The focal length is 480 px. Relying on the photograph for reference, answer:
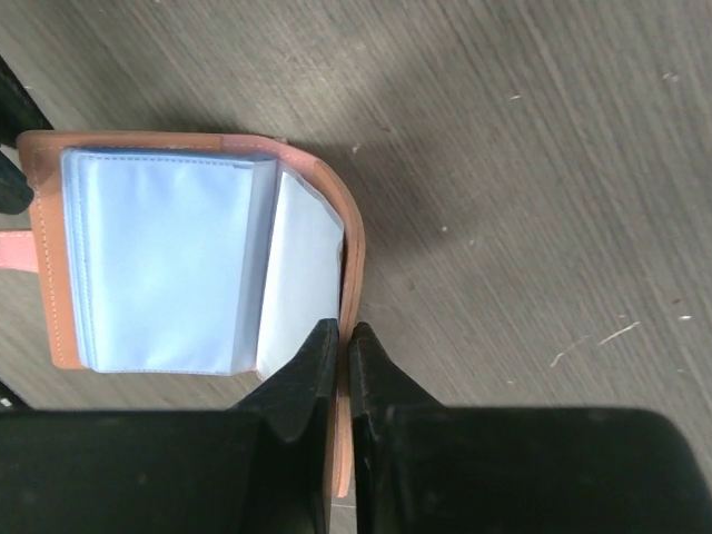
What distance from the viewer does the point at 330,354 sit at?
11.2 centimetres

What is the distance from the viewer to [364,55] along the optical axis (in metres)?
0.157

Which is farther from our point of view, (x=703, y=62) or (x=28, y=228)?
(x=28, y=228)

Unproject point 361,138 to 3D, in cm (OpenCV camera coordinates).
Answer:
(0.2, -4.5, 16.9)

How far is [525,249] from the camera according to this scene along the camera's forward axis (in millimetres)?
183

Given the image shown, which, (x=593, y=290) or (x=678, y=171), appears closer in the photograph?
(x=678, y=171)

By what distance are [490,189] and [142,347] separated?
142 mm

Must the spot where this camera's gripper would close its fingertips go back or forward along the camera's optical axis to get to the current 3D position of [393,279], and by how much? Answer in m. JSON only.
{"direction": "forward", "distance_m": 0.044}

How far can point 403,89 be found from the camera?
16.1 cm

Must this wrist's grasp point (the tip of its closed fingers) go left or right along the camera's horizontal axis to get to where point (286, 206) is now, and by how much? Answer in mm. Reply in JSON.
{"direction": "left", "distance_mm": 19}

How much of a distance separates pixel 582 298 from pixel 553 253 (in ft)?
0.079

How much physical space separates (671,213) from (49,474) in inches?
7.72

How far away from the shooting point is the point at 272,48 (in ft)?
0.520

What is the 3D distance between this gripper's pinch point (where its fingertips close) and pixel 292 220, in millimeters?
42

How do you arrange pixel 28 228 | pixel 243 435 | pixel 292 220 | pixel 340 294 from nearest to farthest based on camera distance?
1. pixel 243 435
2. pixel 340 294
3. pixel 292 220
4. pixel 28 228

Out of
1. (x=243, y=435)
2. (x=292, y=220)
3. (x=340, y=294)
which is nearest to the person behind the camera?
(x=243, y=435)

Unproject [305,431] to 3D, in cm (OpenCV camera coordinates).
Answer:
(-0.7, 2.2, 6.5)

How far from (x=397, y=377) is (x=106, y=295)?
0.391 ft

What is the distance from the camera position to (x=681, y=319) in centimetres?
19.0

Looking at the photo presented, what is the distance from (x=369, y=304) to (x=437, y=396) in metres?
0.056

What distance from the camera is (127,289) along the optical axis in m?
0.167

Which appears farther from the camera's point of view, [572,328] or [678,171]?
[572,328]

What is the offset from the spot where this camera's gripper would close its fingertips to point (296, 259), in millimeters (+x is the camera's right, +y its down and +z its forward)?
(-16, -22, 15)

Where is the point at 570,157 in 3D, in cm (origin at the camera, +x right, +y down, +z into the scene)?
(7.4, -3.8, 16.6)

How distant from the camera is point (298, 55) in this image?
159 millimetres

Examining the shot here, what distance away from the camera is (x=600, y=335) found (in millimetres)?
197

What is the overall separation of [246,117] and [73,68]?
0.204ft
